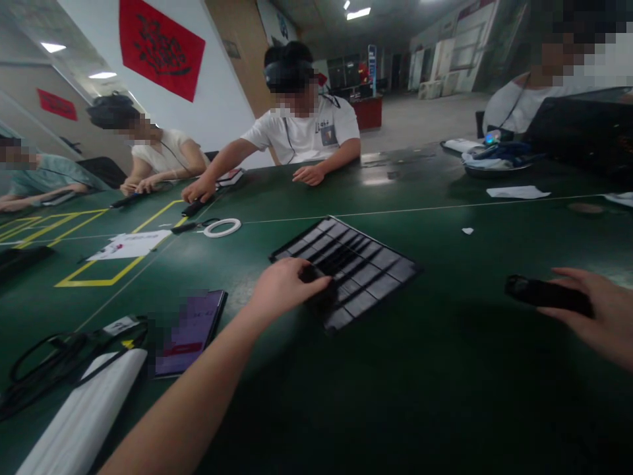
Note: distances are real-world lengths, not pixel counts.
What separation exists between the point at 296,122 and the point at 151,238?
0.938m

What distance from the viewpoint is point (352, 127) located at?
3.090ft

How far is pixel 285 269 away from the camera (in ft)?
0.916

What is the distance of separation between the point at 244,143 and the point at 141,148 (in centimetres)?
91.6

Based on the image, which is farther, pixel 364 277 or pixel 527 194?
pixel 527 194

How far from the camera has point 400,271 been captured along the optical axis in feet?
0.883

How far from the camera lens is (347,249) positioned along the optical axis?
1.092 feet

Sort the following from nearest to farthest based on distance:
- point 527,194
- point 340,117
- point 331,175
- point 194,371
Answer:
point 194,371 → point 527,194 → point 331,175 → point 340,117

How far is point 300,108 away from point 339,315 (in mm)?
972

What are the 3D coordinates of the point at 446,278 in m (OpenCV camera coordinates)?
(0.226, 0.094, 0.357)

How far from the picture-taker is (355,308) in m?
0.262

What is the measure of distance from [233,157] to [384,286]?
939 millimetres

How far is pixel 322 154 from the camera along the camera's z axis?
1033mm

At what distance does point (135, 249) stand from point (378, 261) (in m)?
0.730

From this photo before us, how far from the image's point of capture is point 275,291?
0.853ft

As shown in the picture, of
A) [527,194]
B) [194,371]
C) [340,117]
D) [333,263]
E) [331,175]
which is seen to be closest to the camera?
[194,371]

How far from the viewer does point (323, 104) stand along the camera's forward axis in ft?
3.052

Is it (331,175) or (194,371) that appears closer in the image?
(194,371)

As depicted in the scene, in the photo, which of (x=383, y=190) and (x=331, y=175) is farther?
(x=331, y=175)

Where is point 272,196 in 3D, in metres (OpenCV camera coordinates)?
(-0.165, -0.204, 0.778)

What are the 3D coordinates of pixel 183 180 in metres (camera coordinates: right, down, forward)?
(-0.796, -0.455, 1.229)

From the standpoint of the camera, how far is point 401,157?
34.42 inches

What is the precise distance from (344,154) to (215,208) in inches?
23.30
